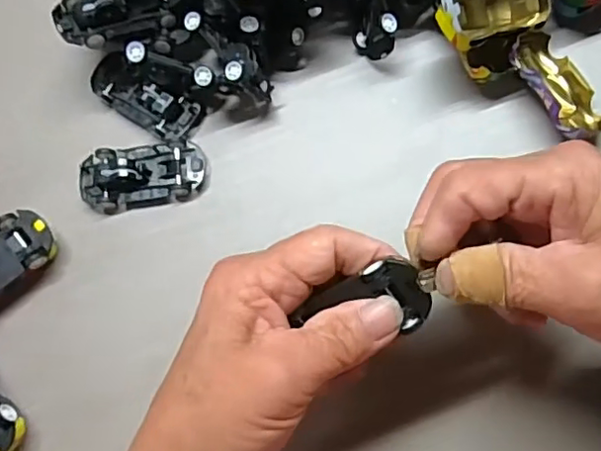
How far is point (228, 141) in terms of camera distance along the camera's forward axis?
1.083 feet

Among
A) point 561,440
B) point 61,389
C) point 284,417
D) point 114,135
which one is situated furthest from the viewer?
point 114,135

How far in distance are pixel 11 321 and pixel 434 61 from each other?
0.26m

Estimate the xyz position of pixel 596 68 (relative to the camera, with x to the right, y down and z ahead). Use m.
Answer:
(0.162, -0.086, 0.311)

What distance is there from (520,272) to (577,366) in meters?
0.10

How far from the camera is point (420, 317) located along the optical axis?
0.23 m

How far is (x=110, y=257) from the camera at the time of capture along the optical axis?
32.3 cm

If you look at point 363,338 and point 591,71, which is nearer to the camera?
point 363,338

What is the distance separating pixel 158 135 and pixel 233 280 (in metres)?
0.14

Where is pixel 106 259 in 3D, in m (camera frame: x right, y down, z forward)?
(-0.099, 0.018, 0.323)

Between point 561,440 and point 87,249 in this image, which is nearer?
point 561,440

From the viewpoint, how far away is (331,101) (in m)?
0.33

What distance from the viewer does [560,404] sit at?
0.27 m

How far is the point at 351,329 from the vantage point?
222mm

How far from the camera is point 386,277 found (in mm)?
229

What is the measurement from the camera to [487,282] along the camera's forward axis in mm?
208

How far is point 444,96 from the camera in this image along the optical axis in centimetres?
32.4

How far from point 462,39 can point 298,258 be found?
143 mm

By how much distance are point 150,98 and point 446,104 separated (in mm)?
159

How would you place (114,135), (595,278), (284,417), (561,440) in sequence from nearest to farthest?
(595,278)
(284,417)
(561,440)
(114,135)

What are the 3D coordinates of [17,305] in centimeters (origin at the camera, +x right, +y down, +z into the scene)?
(-14.3, 4.1, 32.5)

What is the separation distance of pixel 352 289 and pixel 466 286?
0.146ft

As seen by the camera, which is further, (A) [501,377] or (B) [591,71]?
(B) [591,71]
